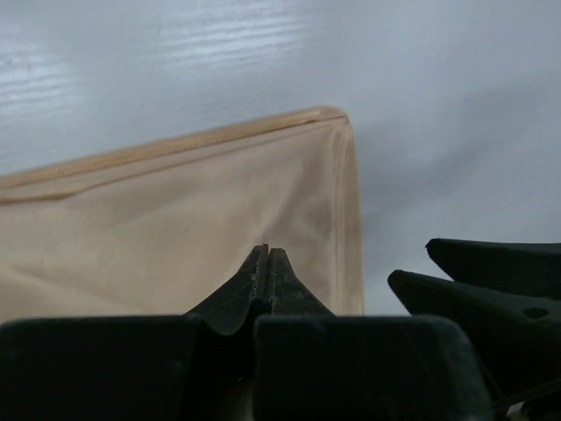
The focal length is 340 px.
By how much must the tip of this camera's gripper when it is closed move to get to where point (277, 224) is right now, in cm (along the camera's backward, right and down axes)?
(-9.2, 0.2, -1.0)

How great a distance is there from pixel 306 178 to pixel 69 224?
146 millimetres

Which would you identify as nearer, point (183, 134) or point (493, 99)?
point (183, 134)

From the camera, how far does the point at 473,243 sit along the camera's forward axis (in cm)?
21.2

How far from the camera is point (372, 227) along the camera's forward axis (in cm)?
28.3

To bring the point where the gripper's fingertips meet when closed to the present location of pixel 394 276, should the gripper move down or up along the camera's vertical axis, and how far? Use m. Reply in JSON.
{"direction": "down", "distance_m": 0.020}

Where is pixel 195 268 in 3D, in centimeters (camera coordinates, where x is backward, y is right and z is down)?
(-22.5, -5.8, 3.5)

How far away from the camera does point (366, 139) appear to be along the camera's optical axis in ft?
0.825

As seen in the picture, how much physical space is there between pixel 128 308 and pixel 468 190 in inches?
12.00

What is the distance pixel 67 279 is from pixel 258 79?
0.159 meters

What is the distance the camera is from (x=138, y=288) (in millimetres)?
213

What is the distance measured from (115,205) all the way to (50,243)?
3.8 cm

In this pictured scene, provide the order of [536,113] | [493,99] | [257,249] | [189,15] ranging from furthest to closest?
[536,113], [493,99], [189,15], [257,249]

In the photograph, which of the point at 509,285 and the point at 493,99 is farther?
the point at 493,99

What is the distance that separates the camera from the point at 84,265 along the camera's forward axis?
194 mm

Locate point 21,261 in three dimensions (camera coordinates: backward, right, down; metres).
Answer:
(-0.180, -0.139, 0.025)

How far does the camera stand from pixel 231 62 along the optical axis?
19.3 cm

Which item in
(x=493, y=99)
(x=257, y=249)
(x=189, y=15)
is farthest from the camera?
(x=493, y=99)

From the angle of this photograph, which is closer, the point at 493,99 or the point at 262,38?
the point at 262,38

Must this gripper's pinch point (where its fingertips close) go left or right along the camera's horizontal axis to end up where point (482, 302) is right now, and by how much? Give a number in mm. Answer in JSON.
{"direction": "right", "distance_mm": 98}

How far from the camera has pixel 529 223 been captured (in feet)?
1.280

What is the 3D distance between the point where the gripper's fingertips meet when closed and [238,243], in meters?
0.087

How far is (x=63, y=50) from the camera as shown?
0.521ft

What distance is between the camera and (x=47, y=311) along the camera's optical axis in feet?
0.636

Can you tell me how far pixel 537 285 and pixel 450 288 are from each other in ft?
0.196

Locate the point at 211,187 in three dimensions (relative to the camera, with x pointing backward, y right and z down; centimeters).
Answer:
(-21.2, -4.4, -1.7)

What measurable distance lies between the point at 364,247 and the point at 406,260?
57mm
